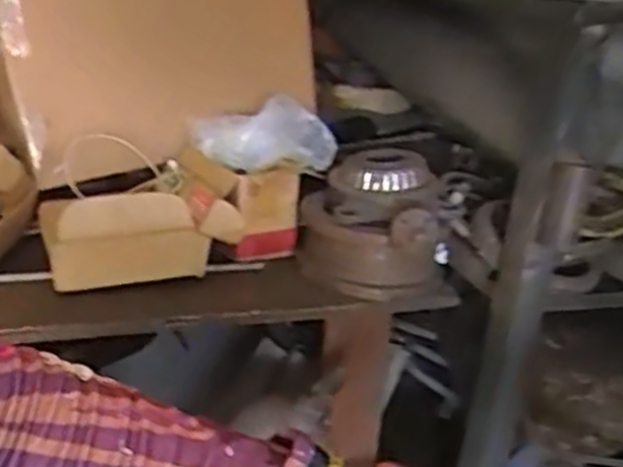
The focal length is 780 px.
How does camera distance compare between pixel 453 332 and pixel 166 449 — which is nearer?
pixel 166 449

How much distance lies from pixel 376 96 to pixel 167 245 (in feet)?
3.011

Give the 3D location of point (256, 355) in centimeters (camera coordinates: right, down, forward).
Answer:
(-10.2, 22.5, 142.5)

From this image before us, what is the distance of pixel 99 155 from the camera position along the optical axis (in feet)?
4.413

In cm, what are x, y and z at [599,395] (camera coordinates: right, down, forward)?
(46.7, 26.6, 134.7)

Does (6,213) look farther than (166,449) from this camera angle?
Yes

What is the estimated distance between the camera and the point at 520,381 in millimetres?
1378

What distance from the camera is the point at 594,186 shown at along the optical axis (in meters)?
1.368

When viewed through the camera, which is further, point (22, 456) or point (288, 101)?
point (288, 101)

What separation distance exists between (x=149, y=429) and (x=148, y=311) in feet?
2.539

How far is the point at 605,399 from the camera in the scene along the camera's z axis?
1338 mm

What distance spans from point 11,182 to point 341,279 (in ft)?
1.640

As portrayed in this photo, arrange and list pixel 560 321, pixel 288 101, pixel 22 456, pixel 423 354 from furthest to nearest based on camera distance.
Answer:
1. pixel 423 354
2. pixel 560 321
3. pixel 288 101
4. pixel 22 456

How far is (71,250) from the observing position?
1099 mm

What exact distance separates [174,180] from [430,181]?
395mm

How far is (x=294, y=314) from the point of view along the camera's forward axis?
1.093m

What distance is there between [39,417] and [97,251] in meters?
0.795

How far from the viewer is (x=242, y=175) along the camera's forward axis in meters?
1.201

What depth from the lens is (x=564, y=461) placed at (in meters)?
1.228

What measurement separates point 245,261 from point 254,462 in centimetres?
84.2

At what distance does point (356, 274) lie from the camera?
114.7 centimetres

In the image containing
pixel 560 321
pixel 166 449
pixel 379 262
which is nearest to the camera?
pixel 166 449

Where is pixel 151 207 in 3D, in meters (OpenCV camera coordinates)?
(-0.235, -0.038, 1.126)
